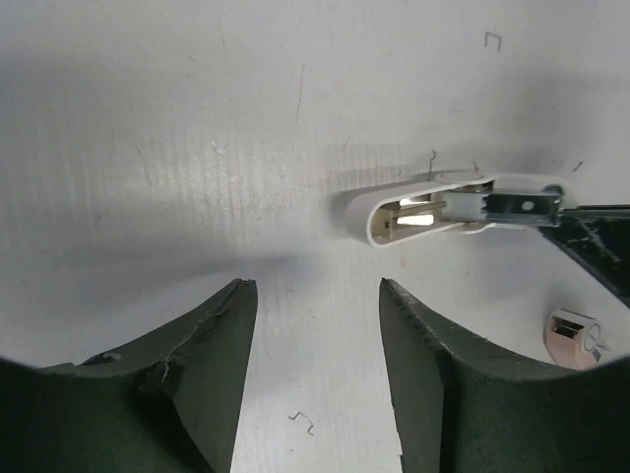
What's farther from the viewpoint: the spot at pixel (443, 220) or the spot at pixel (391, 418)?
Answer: I'd go with the spot at pixel (391, 418).
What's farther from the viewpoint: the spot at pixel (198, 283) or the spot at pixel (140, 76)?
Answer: I'd go with the spot at pixel (198, 283).
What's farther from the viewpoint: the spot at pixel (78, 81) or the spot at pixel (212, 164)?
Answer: I'd go with the spot at pixel (212, 164).
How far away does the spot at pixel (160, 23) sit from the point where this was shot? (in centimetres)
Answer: I'd say 13 cm.
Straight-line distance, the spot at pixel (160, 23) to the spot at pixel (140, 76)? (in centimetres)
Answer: That's roughly 2 cm.
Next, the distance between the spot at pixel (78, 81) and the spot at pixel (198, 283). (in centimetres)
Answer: My estimate is 8 cm.
